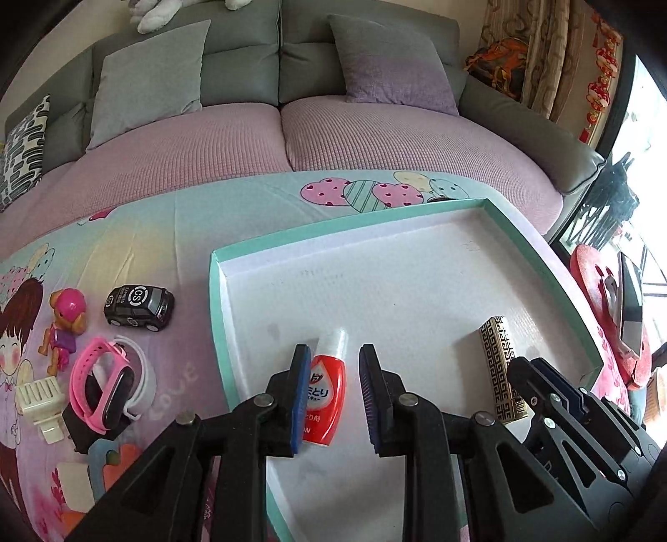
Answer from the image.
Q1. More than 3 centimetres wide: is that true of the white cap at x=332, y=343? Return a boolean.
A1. false

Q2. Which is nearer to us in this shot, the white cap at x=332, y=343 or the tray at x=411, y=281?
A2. From the camera's viewpoint, the closer of the white cap at x=332, y=343 and the tray at x=411, y=281 is the white cap.

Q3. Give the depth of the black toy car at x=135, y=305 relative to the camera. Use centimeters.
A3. Looking through the camera, the black toy car at x=135, y=305 is about 14.8 centimetres away.

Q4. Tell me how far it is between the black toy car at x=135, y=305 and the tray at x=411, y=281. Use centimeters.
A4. The estimated distance from the tray at x=411, y=281 to the black toy car at x=135, y=305 is 21.7 centimetres.

